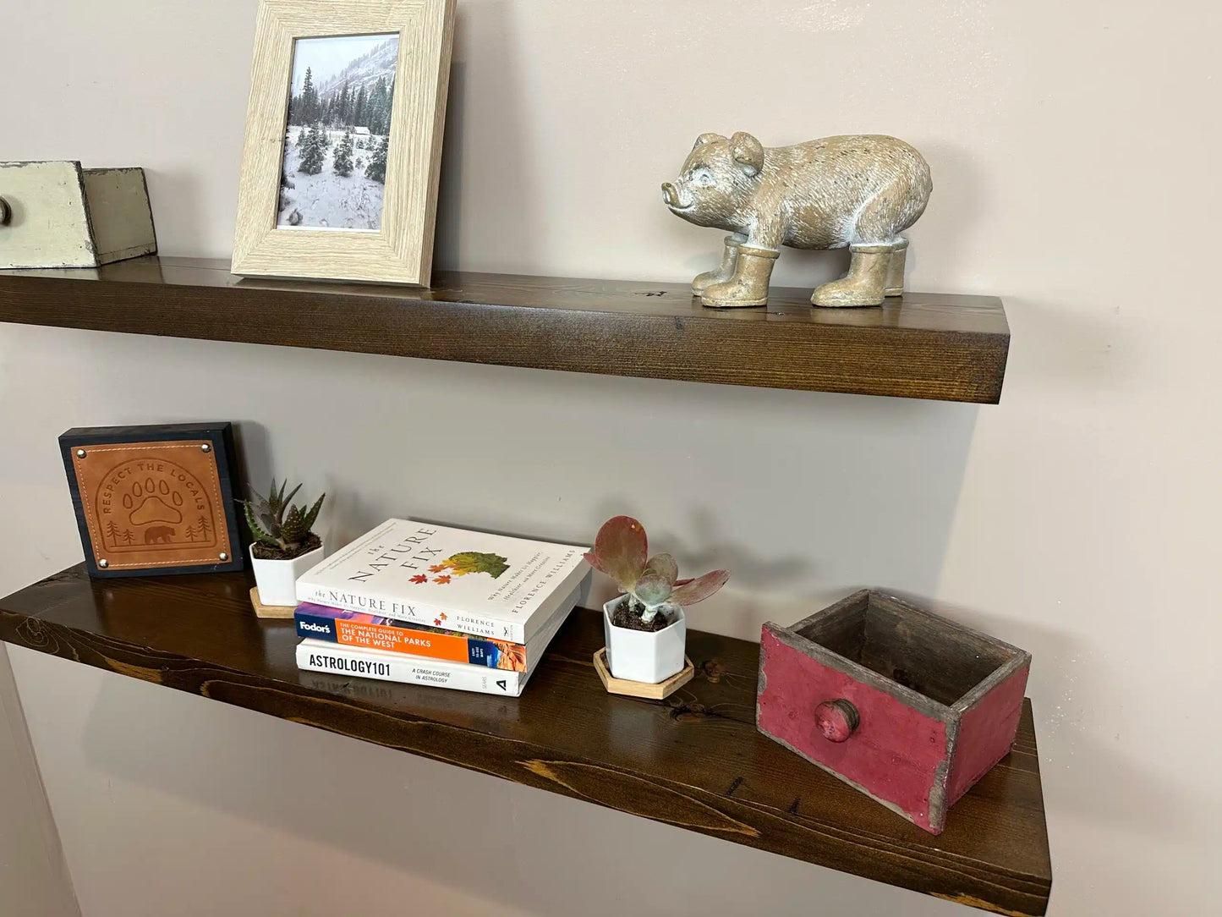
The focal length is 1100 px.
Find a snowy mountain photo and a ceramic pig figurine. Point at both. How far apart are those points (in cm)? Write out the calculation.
Snowy mountain photo: at (337, 131), depth ≈ 85.8 cm
Ceramic pig figurine: at (802, 211), depth ≈ 74.2 cm
Offset in the image plane ≈ 35.4 cm
Depth offset = 85.8 − 74.2 = 11.6 cm
Distance = √(offset in the image plane² + depth offset²) = √(35.4² + 11.6²) = 37.3 cm
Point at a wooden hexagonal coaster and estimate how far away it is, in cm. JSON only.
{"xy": [642, 685], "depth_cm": 86.2}
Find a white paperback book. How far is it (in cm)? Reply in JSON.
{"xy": [449, 579], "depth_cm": 89.5}
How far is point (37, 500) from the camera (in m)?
1.211
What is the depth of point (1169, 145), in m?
0.735
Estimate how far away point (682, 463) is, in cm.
90.8
